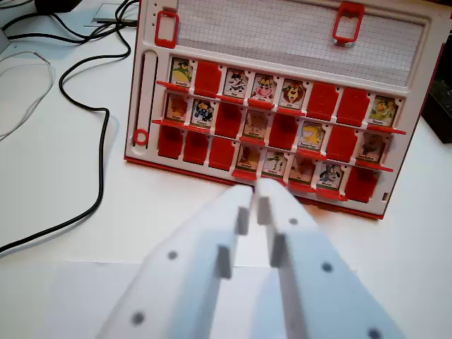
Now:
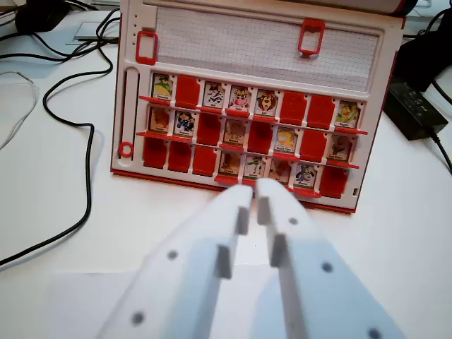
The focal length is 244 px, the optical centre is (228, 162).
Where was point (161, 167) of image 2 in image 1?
[176, 158]
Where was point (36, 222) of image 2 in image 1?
[46, 208]
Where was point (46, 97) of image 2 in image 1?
[63, 79]
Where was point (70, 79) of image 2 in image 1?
[88, 61]
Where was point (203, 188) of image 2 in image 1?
[219, 182]
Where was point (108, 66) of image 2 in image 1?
[126, 50]
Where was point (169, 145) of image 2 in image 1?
[186, 135]
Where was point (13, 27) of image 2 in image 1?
[33, 6]
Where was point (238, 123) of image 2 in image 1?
[260, 115]
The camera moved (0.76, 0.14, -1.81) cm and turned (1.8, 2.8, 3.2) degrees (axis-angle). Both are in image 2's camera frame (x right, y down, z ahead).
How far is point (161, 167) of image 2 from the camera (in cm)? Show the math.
Same point in image 1: (176, 158)
Lens distortion: small
Without the rotation = (176, 158) rotated by (-1.8, -2.8, -3.2) degrees = (163, 169)
Shift in x = 163 − 161 = 2 px, too small to triangulate
Depth by eye ≈ 30.7 cm
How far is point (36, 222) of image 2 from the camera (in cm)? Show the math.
Same point in image 1: (46, 208)
Lens distortion: small
Without the rotation = (46, 208) rotated by (-1.8, -2.8, -3.2) degrees = (29, 229)
Shift in x = 29 − 36 = -7 px, too small to triangulate
Depth by eye ≈ 27.0 cm
